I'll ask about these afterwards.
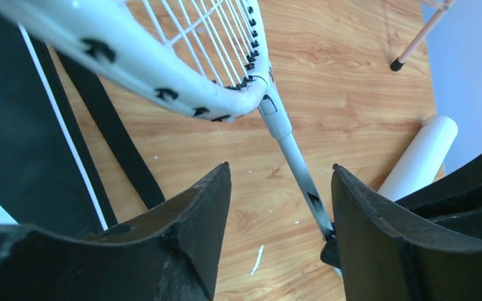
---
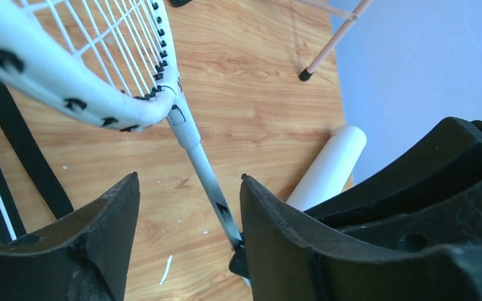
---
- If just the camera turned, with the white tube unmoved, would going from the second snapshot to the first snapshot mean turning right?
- No
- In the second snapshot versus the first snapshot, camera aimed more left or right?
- Right
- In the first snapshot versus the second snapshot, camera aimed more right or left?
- Left
